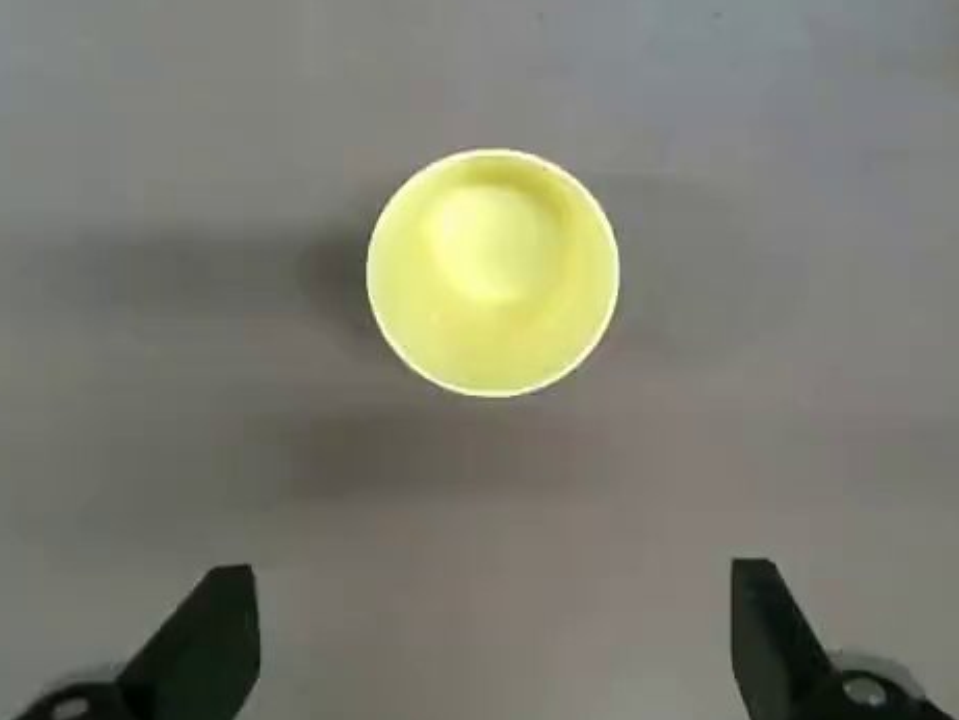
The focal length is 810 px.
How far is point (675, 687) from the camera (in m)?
0.36
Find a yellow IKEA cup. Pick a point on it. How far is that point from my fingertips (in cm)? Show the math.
Where the fingertips would meet: pixel (501, 565), depth ≈ 15.6 cm
Yellow IKEA cup: pixel (496, 277), depth ≈ 31.8 cm
Ahead = object depth − fingertip depth = 31.8 − 15.6 = 16.2 cm
Right of the fingertips ≈ -1.1 cm
Down from the fingertips ≈ -5.6 cm
Total distance = √(ahead² + right² + down²) = √(16.2² + (-1.1)² + (-5.6)²) = 17.2 cm
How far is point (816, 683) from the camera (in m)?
0.10
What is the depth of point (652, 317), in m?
0.33
